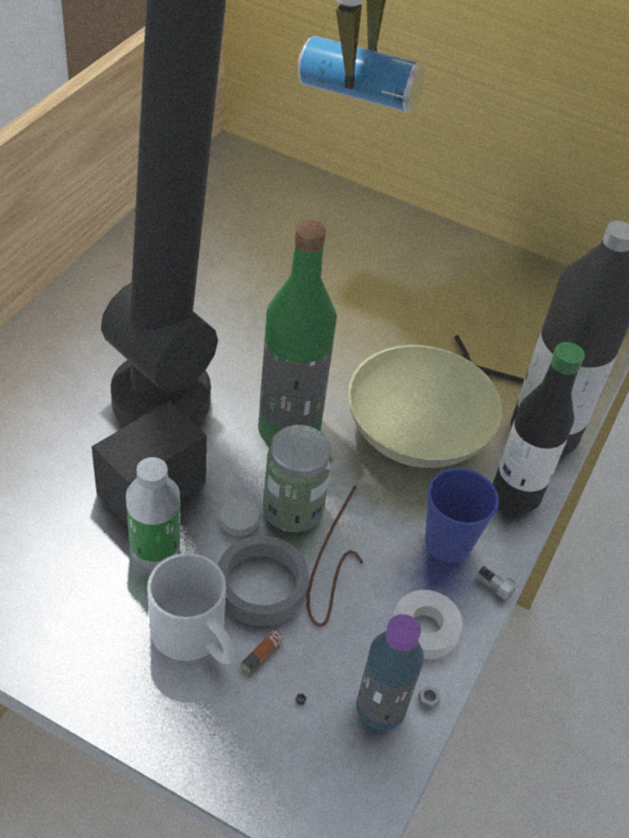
1. What is the depth value of the bottle at (586,323), in inches?
About 44 inches
2. From this vantage point, how far off is the jar at (296,478), in inches?
About 44 inches
3. Which one is more distant from the lens: the spot at pixel (546,144) or the spot at pixel (274,453)?
The spot at pixel (546,144)
4. Estimate the camera's range to the battery at (261,651). (in inches)
About 42 inches
5. Tell me how far into the scene the spot at pixel (311,381) sits, measured from the camera. (in inches)
About 46 inches
6. Looking at this photo, what's the depth of the spot at pixel (193,532), in inches?
About 46 inches
7. If I'm looking through this camera, how far away is the spot at pixel (135,503), in inches?
About 42 inches
8. How far is the battery at (261,651) from the jar at (296,478), in inches?
About 7 inches
